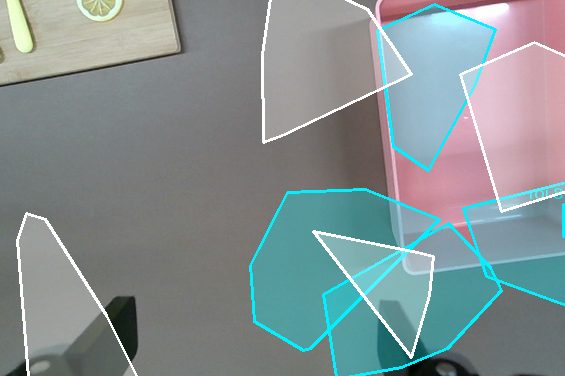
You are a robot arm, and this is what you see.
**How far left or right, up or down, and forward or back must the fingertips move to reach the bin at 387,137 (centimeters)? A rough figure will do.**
13 centimeters to the right, 5 centimeters up, 33 centimeters forward

